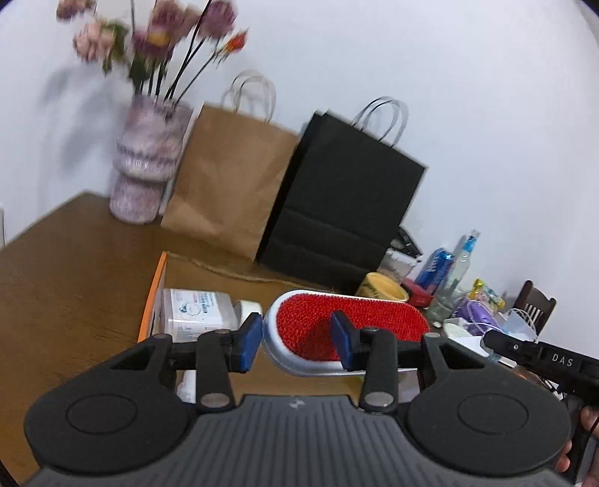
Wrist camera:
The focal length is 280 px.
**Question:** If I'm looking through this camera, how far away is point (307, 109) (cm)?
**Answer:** 54.2 cm.

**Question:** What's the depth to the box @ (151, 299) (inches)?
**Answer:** 9.2 in from the camera.

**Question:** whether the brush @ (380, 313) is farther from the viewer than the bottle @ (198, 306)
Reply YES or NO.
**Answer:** NO

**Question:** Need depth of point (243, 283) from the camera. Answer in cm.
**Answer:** 36.6 cm, roughly.

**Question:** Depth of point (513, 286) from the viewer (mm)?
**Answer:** Around 945 mm.

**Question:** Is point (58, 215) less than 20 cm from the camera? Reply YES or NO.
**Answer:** NO

